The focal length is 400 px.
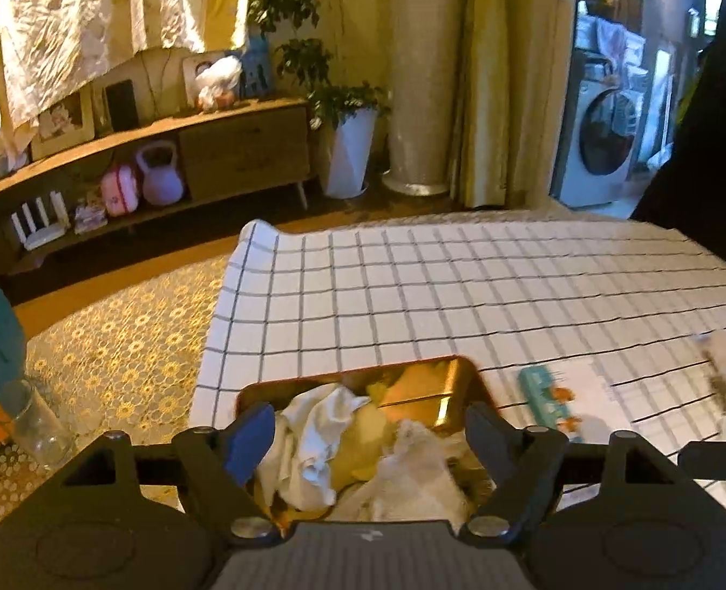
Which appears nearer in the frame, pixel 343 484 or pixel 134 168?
pixel 343 484

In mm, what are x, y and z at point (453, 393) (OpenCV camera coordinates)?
(76, 82, 327)

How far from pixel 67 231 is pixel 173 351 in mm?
1482

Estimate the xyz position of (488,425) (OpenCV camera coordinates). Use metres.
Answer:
(0.039, 0.040, 0.116)

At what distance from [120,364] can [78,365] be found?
0.06 meters

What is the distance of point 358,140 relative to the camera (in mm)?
1660

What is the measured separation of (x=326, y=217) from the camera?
1.70m

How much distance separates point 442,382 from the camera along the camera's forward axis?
0.32 meters

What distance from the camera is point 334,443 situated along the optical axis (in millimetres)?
266

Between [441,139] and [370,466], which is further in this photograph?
[441,139]

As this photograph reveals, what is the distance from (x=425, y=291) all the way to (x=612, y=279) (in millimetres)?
280

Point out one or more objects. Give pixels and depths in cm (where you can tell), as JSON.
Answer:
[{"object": "washing machine", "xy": [598, 148], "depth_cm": 170.5}, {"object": "checked cloth", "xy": [482, 287], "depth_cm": 48.2}, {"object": "yellow lace covering", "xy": [121, 341]}, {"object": "white pot", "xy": [348, 148], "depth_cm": 165.4}, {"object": "empty glass", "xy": [36, 427]}]

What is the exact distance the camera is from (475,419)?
0.13 m

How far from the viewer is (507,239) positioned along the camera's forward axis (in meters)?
0.57

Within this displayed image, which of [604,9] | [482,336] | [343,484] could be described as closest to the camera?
[343,484]

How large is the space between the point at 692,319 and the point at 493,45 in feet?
4.49

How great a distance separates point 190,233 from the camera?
1.60 meters

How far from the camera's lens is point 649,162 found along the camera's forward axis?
193.8 centimetres
